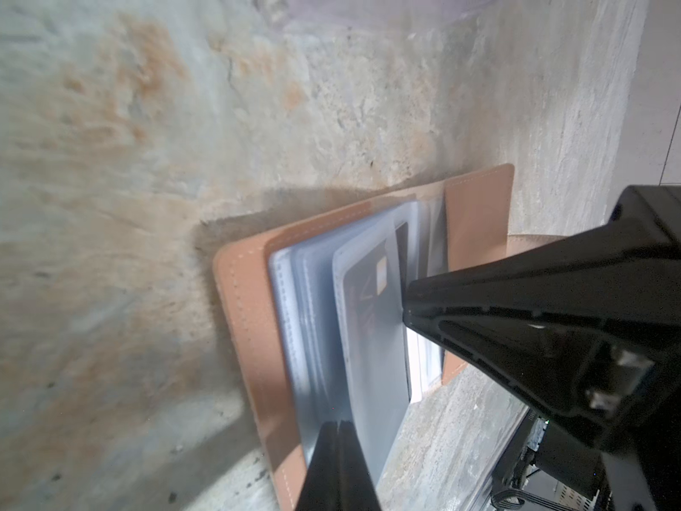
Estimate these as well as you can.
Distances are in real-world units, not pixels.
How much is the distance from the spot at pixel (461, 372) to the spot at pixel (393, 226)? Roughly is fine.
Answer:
5 inches.
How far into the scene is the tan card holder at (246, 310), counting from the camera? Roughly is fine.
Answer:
3 inches.
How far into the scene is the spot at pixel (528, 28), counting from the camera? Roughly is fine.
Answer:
6 inches.
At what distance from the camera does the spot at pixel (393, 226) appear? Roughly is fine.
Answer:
4 inches.
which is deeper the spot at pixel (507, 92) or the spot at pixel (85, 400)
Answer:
The spot at pixel (507, 92).
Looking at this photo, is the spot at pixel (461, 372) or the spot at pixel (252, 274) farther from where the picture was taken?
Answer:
The spot at pixel (461, 372).
